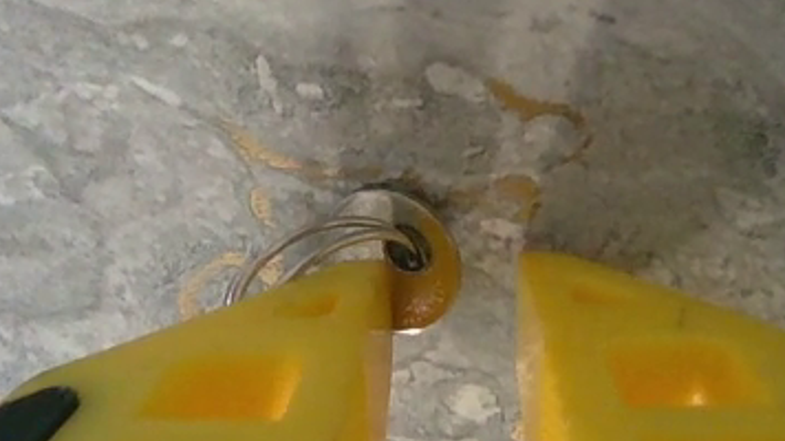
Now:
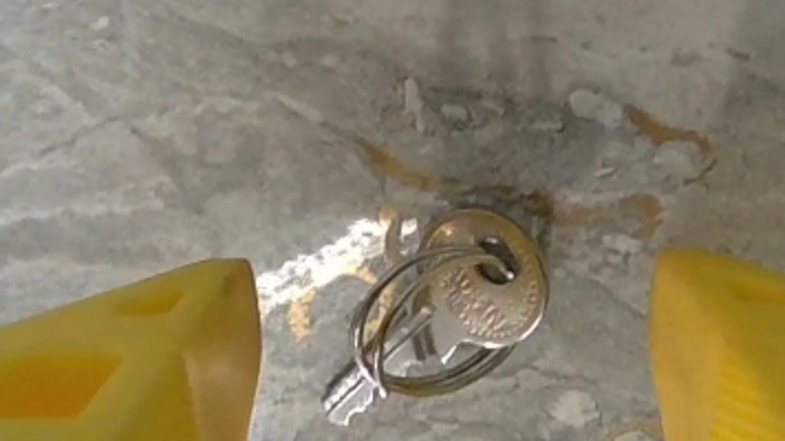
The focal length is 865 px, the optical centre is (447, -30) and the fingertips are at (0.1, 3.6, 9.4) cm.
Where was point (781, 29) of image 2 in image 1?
out of view
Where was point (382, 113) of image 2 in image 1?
[238, 94]
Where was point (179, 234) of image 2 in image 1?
[62, 224]
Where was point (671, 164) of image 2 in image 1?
[543, 141]
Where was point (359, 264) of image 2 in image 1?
[238, 252]
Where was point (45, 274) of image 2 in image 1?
out of view
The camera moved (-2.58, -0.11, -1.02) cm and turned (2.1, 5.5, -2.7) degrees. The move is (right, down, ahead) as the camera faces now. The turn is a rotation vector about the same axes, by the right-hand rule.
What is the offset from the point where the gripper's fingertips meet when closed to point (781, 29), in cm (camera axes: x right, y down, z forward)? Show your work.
Same point in image 1: out of view, so can't triangulate
Depth by eye: about 9.5 cm
Right of the camera = (x - centre x) * depth / focal length = (781 - 447) * 9.5 / 865 = 3.7 cm
Down from the camera = (y - centre y) * depth / focal length = (29 - (-30)) * 9.5 / 865 = 0.6 cm
Offset = (right, down, depth) - fingertips = (3.7, 0.6, 9.5) - (0.1, 3.6, 9.4) = (3.6, -3.0, 0.1) cm
Between the fingers? no
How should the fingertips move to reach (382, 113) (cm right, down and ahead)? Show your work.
Same point in image 1: (238, 94)
Lens distortion: small
Corrected for the turn = (238, 94) rotated by (-2.1, -5.5, 2.7) degrees = (140, 118)
Shift in x = 140 - 382 = -242 px
Pixels from centre = 140 - 447 = -307 px
Depth = (focal length * move right - pixels from centre * move ahead) / shift = (865 * (-2.58) - (-307) * (-1.02)) / (-242) = (-2231.7 - 313.14) / (-242) = -2544.84 / (-242) = 10.5 cm
Right of the camera = (x - centre x) * depth / focal length = (382 - 447) * 10.5 / 865 = -0.8 cm
Down from the camera = (y - centre y) * depth / focal length = (113 - (-30)) * 10.5 / 865 = 1.7 cm
Offset = (right, down, depth) - fingertips = (-0.8, 1.7, 10.5) - (0.1, 3.6, 9.4) = (-0.9, -1.9, 1.1) cm
Between the fingers? no
